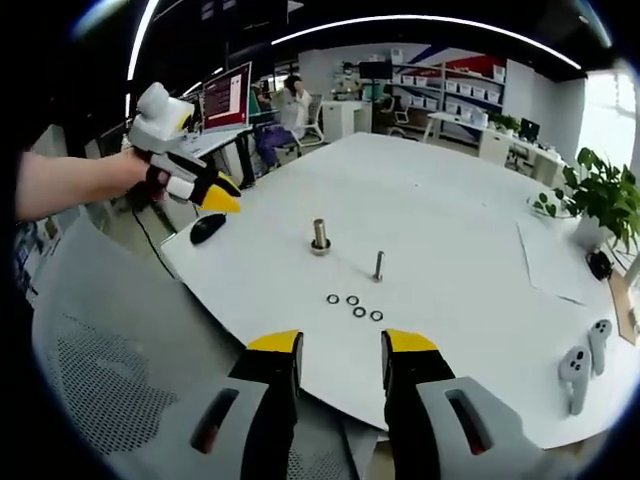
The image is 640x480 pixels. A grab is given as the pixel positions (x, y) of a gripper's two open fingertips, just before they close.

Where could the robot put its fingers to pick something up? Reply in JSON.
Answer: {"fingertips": [[305, 240], [334, 231]]}

